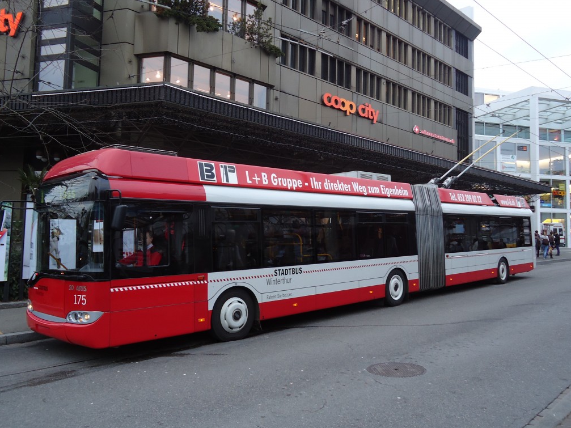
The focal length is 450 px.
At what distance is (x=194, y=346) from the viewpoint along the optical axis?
25.3 ft

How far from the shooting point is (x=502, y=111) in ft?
167

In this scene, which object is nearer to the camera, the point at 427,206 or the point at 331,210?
the point at 331,210

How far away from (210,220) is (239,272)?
3.61ft

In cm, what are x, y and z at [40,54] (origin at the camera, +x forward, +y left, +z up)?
(1618, 879, 572)

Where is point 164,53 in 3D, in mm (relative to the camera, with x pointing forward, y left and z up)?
(17216, 4646, 6169)

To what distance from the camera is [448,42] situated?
3894 centimetres

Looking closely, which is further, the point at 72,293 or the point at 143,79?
the point at 143,79

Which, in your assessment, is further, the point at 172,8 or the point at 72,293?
the point at 172,8

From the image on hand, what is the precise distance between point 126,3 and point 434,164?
1637 cm

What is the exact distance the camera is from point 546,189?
33647mm

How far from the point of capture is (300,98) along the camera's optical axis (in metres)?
24.1

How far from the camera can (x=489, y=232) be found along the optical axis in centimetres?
1542

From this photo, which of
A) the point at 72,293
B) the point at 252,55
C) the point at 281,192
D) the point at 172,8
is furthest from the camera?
the point at 252,55

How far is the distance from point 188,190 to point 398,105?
28065mm

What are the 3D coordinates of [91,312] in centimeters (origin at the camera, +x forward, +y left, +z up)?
(632, 267, -136)

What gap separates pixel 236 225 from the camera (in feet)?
26.5

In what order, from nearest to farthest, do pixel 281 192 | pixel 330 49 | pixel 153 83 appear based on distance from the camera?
pixel 281 192
pixel 153 83
pixel 330 49

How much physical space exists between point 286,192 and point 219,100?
5454mm

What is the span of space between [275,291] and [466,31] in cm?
4019

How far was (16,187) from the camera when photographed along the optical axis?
17.0 metres

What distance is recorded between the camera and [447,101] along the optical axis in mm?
38175

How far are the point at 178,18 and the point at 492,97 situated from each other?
201 feet
